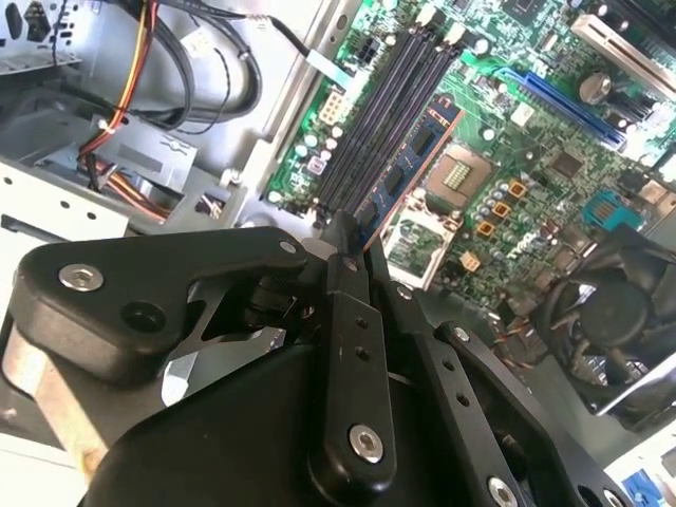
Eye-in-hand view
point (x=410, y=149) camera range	14 cm
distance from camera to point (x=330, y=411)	6 cm
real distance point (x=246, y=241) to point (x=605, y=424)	26 cm
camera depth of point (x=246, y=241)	10 cm
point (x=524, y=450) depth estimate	9 cm
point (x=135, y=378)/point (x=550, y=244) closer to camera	point (x=135, y=378)
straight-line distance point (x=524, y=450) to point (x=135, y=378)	8 cm
